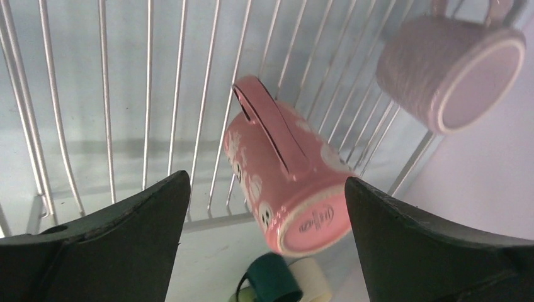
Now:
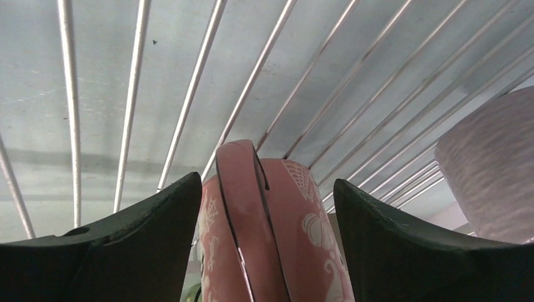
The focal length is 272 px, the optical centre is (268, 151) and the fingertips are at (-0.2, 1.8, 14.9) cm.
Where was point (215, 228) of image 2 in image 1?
[243, 140]
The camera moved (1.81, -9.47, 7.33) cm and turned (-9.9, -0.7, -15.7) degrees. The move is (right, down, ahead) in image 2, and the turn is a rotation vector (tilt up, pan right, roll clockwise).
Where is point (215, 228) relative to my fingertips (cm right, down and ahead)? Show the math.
In image 1: (243, 140)
Lens distortion: small
With the camera's turn undone = (243, 140) rotated by (9.9, 0.7, 15.7) degrees = (256, 87)
Shift in y = 87 - 228 = -141 px
Pixels from centre = 87 - 151 = -64 px
Depth = (focal length · move down - pixels from centre · move ahead) / shift = (272 · (-9.47) - (-64) · 7.33) / (-141) = (-2575.84 - (-469.12)) / (-141) = -2106.72 / (-141) = 14.9 cm
Right of the camera = (x - centre x) · depth / focal length = (215 - 268) · 14.9 / 272 = -2.9 cm
Down from the camera = (y - centre y) · depth / focal length = (228 - 151) · 14.9 / 272 = 4.2 cm
From the fingertips = (right, down, depth) - fingertips = (-2.9, 4.2, 14.9) - (-0.2, 1.8, 14.9) = (-2.7, 2.4, 0.0) cm
Between the fingers? maybe
